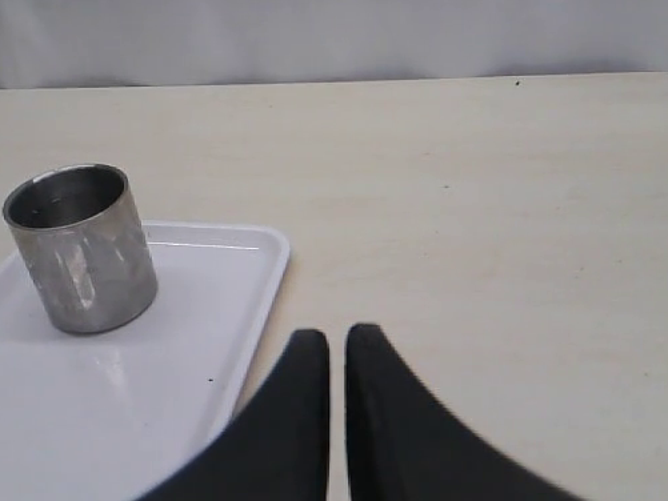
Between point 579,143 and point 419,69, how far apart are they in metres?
0.205

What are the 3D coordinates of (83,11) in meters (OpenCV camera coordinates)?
(-0.279, -0.266, 0.716)

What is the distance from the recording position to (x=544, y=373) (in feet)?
1.211

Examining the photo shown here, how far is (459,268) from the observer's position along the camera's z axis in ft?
1.460

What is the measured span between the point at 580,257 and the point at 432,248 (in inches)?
3.82

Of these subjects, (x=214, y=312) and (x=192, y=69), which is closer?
(x=214, y=312)

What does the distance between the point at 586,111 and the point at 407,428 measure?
0.606 m

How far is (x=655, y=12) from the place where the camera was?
65.0 centimetres

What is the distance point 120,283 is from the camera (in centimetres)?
39.7

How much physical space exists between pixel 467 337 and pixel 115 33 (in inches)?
21.70

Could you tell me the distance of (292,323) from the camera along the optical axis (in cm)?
40.9

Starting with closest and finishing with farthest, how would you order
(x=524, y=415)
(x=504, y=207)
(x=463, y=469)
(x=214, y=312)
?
1. (x=463, y=469)
2. (x=524, y=415)
3. (x=214, y=312)
4. (x=504, y=207)

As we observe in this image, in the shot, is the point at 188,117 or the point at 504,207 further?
the point at 188,117

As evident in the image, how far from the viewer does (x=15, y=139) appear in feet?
2.038

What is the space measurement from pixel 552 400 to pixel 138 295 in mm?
250

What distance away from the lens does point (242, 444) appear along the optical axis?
3.08 inches

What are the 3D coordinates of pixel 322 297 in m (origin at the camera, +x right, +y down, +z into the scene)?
(-0.008, 0.031, 0.425)

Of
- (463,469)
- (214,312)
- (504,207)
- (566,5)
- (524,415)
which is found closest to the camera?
(463,469)

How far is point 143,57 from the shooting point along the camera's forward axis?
2.425 ft

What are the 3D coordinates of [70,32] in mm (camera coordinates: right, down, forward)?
(-301, -249, 734)

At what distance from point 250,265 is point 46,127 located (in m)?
0.321

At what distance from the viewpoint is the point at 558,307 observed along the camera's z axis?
412 mm

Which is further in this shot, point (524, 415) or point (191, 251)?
point (191, 251)
